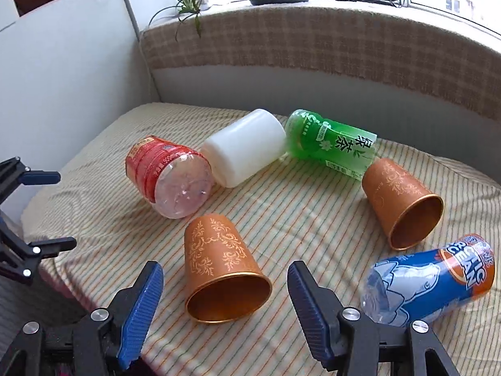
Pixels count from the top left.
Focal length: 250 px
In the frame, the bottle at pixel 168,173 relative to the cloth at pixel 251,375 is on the left.
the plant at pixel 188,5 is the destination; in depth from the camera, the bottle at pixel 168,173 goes farther
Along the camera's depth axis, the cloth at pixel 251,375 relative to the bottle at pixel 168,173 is closer.
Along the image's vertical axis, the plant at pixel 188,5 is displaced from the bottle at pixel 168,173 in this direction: up.
